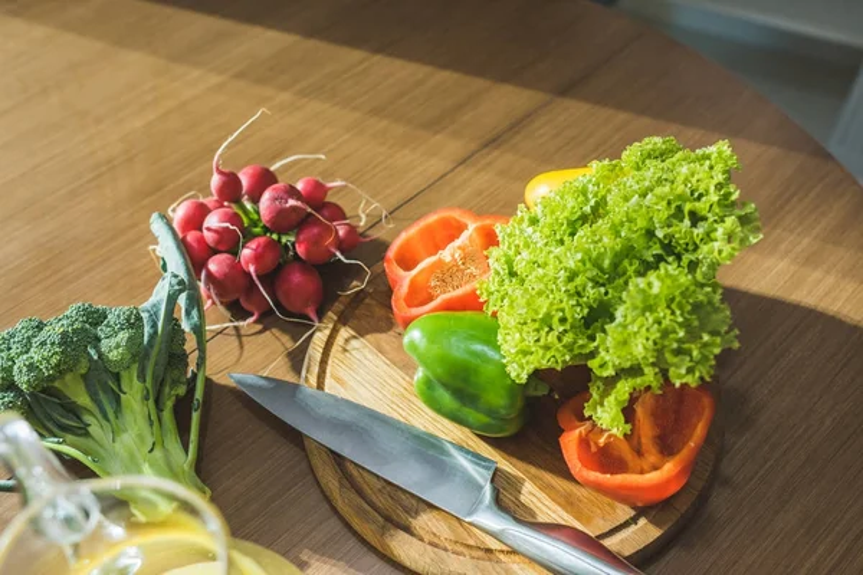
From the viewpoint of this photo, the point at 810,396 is ninety-six centimetres away.
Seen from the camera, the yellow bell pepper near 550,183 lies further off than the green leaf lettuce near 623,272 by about fifteen centimetres.
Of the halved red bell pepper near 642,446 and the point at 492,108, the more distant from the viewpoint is the point at 492,108.
